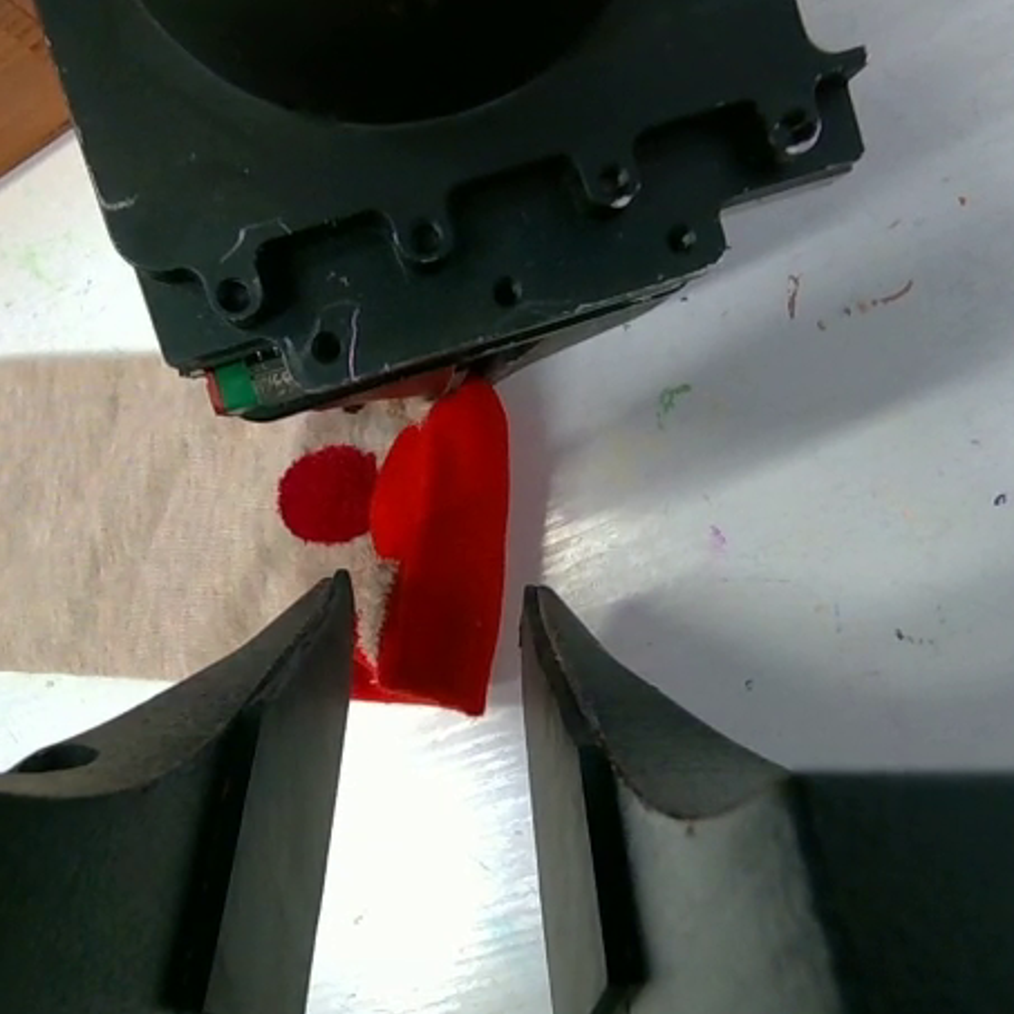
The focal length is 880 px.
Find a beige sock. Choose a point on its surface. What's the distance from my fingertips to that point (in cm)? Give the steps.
Where the fingertips would meet: at (436, 602), depth ≈ 14.9 cm
Beige sock: at (34, 513), depth ≈ 22.9 cm
Ahead = object depth − fingertip depth = 22.9 − 14.9 = 8.0 cm
Right of the fingertips ≈ -10.9 cm
Down from the fingertips ≈ -1.4 cm
Distance = √(ahead² + right² + down²) = √(8.0² + (-10.9)² + (-1.4)²) = 13.6 cm
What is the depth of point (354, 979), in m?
0.19
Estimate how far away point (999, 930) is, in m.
0.03
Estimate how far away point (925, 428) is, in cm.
16.6
